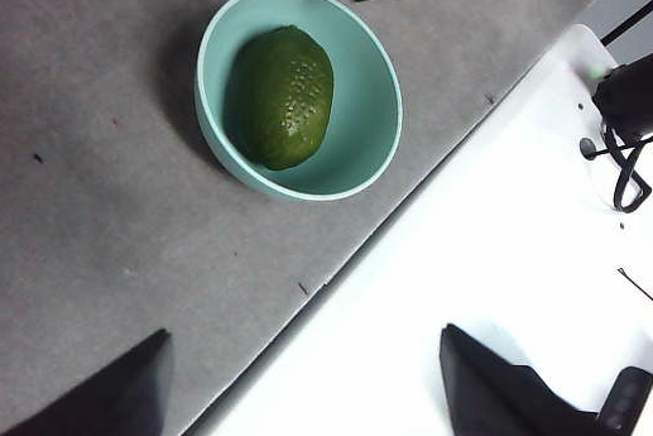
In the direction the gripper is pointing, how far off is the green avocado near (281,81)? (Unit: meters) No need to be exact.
Roughly 0.20 m ahead of the tips.
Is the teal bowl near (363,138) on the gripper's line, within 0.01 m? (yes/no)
no
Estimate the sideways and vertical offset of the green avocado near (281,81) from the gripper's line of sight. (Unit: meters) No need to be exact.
0.02 m left and 0.03 m up.
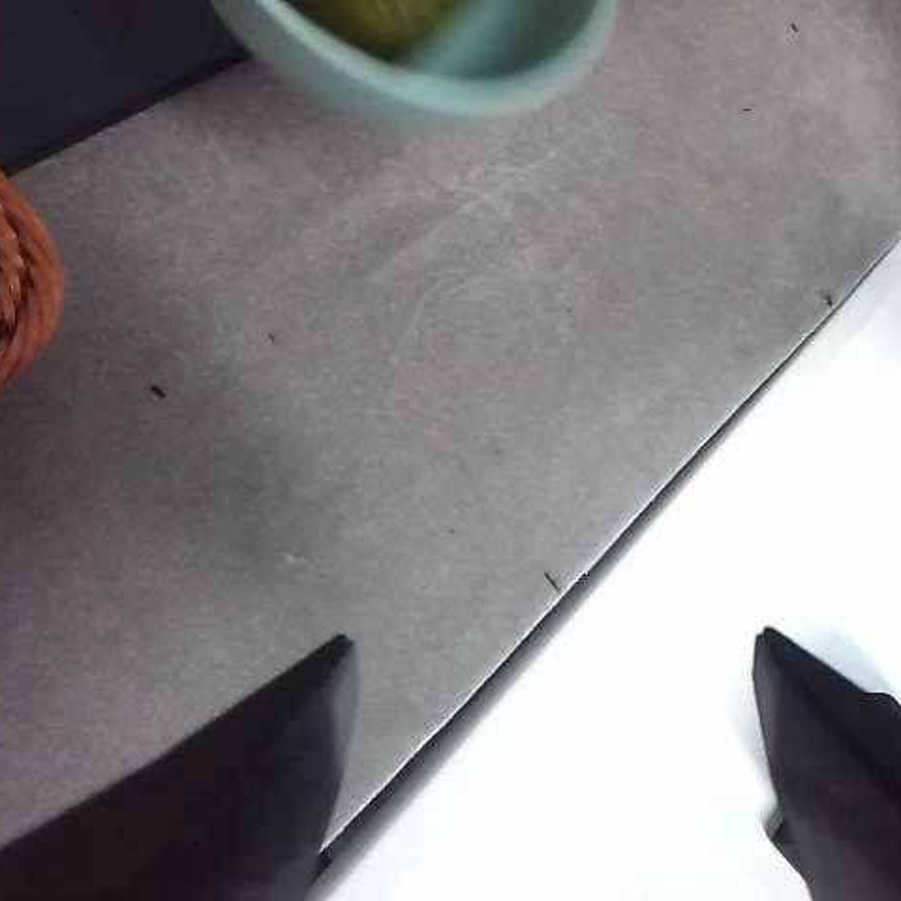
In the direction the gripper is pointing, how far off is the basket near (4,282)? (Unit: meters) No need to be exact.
Roughly 0.12 m ahead of the tips.
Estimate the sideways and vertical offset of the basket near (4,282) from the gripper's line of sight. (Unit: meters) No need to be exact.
0.14 m left and 0.03 m up.
